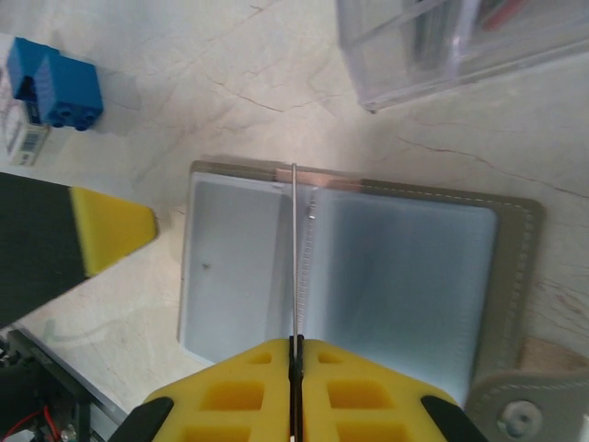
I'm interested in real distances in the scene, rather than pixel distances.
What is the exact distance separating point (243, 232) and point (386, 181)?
0.249ft

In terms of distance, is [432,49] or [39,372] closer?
[432,49]

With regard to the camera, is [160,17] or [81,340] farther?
[81,340]

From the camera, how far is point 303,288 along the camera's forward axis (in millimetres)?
152

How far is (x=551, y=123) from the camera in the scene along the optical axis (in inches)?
4.02

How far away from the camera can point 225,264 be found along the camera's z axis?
18.7 centimetres

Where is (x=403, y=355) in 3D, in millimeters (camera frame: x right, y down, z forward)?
(40, 47, 127)

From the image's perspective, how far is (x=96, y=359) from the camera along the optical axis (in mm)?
294

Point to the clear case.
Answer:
(442, 46)

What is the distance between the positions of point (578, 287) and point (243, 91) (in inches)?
6.05

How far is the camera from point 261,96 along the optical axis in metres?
0.170

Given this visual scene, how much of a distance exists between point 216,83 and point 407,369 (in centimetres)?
16.1

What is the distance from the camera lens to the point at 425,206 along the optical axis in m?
0.122

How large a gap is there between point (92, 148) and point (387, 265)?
0.255m

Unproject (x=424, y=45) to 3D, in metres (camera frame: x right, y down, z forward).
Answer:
(0.046, -0.060, 0.123)

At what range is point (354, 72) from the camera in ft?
0.459

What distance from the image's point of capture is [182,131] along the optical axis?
21.0cm

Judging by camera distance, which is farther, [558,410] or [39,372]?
[39,372]
